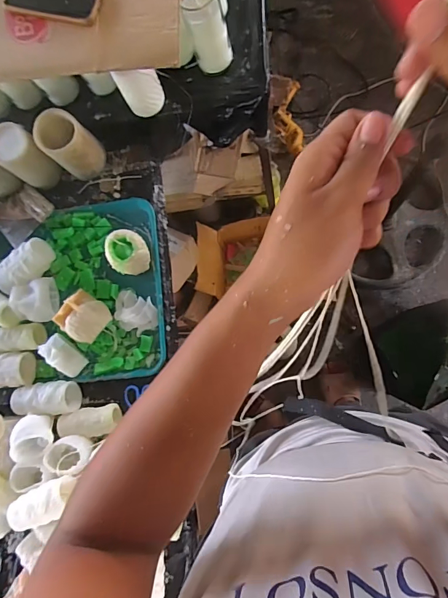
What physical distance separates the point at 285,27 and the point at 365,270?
98.3 centimetres

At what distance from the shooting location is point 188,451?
11.20 inches

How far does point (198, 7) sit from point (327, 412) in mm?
647

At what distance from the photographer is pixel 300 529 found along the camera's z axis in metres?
0.30

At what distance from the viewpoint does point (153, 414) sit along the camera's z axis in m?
0.28

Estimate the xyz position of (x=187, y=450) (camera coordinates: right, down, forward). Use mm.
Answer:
(-27, 112, 283)

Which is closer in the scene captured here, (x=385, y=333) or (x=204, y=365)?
(x=204, y=365)

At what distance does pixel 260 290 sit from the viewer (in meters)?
0.24

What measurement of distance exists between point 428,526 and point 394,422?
232 mm

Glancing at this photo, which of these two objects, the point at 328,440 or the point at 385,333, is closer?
the point at 328,440

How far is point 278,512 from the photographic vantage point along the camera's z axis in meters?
0.34

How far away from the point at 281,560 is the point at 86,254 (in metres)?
0.66

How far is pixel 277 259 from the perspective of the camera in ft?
0.76

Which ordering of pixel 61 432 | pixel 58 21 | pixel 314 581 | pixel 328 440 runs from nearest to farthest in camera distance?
pixel 314 581
pixel 328 440
pixel 58 21
pixel 61 432

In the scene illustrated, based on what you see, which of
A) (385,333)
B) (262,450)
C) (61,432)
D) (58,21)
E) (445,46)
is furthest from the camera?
(385,333)

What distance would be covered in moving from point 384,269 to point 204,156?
0.70 meters

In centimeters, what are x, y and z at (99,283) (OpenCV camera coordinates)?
(-24.2, -2.9, 77.3)

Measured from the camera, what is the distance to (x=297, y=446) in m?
0.50

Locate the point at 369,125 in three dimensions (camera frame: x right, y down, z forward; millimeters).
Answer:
(86, -102, 234)

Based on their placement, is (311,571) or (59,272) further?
(59,272)

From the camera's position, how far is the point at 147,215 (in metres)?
0.76

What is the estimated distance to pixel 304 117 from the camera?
4.841 feet

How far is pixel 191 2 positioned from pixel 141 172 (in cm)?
28.9
